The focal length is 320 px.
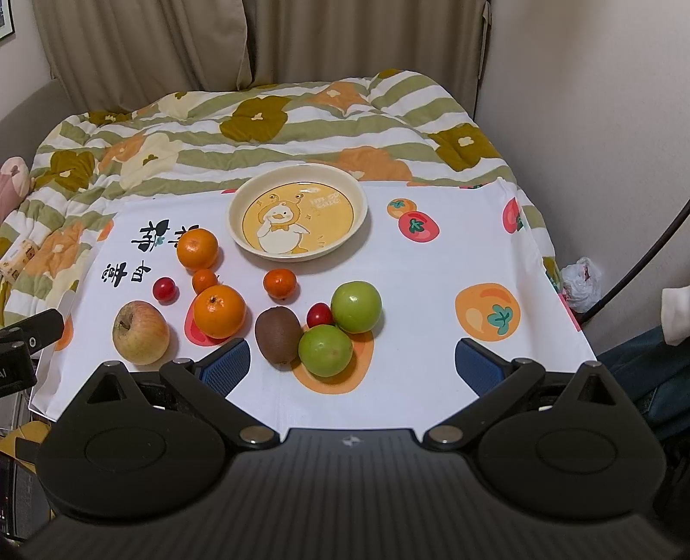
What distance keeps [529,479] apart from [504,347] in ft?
1.121

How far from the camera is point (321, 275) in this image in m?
0.407

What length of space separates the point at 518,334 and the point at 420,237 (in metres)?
0.191

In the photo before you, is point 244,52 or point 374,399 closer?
point 374,399

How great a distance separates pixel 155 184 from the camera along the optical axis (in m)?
0.834

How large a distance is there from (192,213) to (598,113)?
1.003 m

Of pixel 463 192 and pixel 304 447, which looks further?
pixel 463 192

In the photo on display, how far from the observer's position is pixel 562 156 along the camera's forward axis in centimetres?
81.0

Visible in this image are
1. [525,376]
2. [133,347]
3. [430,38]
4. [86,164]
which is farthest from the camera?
[430,38]

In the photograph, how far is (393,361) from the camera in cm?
33.5

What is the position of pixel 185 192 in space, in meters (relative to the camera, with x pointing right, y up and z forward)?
(-0.468, 0.211, 0.820)

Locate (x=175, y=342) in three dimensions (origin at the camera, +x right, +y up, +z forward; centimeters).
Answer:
(-21.1, -9.3, 34.2)

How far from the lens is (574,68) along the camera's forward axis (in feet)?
2.100

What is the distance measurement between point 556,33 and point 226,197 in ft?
3.538

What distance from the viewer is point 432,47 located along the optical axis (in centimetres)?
117.9

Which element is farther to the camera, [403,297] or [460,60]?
[460,60]

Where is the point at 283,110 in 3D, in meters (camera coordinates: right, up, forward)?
(-0.219, 0.521, 0.968)

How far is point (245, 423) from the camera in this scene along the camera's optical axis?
61 mm

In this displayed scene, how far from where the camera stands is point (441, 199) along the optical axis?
499mm

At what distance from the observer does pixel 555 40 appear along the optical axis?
67.1 cm

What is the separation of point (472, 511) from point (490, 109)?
60.35 inches

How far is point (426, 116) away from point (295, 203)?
2.522 ft

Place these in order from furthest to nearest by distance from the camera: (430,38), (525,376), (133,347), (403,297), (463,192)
1. (430,38)
2. (463,192)
3. (403,297)
4. (133,347)
5. (525,376)
